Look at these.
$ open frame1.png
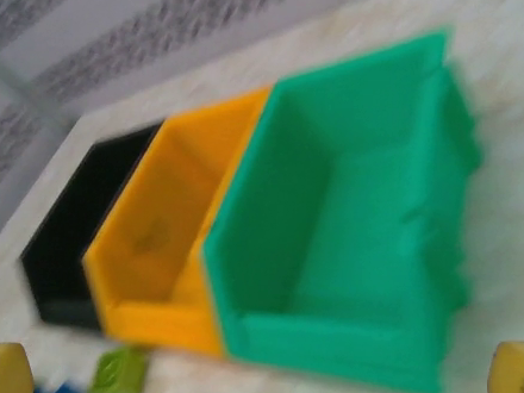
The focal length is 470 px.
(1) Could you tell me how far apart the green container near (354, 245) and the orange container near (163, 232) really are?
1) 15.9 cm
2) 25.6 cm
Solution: 1)
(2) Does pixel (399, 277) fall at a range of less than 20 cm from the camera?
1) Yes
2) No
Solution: 2)
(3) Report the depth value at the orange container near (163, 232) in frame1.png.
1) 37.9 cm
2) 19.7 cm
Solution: 1)
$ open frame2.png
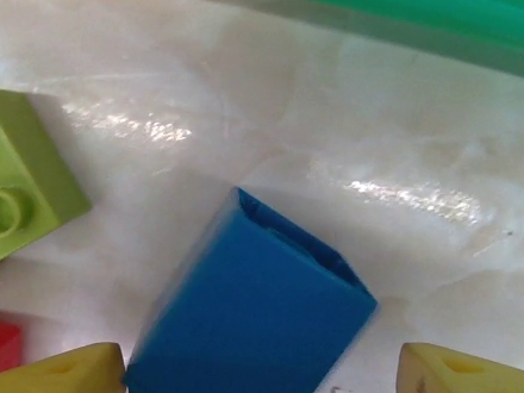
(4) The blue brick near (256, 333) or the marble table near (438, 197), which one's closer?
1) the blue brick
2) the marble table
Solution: 1)
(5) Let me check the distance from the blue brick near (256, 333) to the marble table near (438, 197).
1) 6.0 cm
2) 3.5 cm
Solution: 1)
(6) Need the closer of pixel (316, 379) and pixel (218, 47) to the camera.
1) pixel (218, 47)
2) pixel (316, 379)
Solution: 2)
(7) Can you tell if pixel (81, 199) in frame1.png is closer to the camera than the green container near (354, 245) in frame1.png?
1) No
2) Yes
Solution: 1)
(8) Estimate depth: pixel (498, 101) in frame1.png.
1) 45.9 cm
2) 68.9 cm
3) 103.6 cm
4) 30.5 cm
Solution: 4)
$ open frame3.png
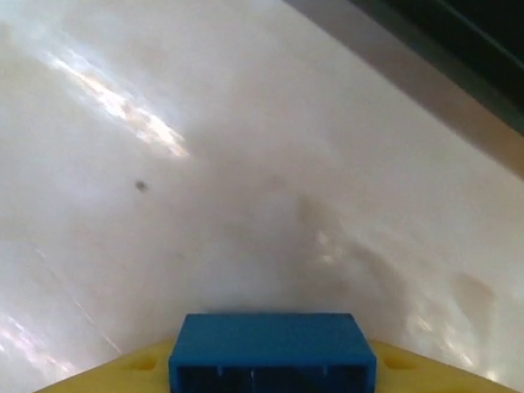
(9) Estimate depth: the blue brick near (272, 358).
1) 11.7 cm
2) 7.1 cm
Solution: 2)
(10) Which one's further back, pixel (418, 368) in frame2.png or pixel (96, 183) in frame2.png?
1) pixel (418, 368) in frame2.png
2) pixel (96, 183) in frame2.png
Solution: 2)
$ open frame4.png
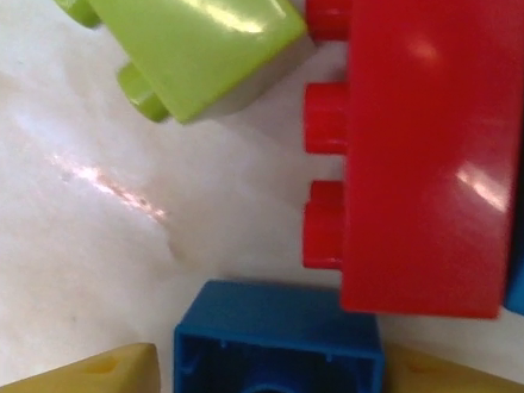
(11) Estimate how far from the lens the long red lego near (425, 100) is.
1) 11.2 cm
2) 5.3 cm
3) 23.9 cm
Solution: 2)
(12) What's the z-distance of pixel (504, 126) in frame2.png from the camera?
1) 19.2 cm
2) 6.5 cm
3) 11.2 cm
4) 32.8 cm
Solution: 3)
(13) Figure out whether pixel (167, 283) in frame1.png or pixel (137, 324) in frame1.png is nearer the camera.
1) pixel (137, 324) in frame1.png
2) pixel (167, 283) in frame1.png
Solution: 1)
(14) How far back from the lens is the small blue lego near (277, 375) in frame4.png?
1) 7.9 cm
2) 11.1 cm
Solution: 1)
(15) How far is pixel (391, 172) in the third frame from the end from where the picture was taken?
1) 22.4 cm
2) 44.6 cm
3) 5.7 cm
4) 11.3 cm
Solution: 4)
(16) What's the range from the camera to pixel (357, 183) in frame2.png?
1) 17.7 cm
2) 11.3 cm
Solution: 2)
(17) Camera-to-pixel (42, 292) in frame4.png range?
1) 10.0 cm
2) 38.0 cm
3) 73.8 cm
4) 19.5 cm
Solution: 1)
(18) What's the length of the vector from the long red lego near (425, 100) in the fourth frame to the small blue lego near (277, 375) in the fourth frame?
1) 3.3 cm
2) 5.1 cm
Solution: 2)
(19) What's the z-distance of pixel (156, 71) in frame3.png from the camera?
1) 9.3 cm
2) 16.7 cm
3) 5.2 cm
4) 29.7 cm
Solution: 1)
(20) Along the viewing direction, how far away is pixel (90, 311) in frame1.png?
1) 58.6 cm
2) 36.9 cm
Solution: 2)
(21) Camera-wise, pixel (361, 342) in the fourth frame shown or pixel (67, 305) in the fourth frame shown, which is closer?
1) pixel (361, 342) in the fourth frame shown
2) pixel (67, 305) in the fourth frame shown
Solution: 1)
